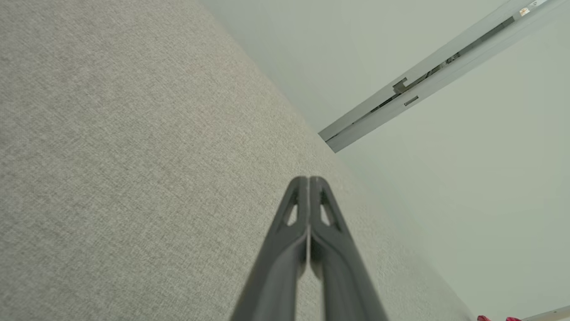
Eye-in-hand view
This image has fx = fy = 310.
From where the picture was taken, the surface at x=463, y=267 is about 37.9 inches away.
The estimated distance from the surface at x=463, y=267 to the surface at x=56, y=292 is 43.8 inches.
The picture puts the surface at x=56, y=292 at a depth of 5.6 inches.
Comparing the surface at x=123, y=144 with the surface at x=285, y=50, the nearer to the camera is the surface at x=123, y=144.
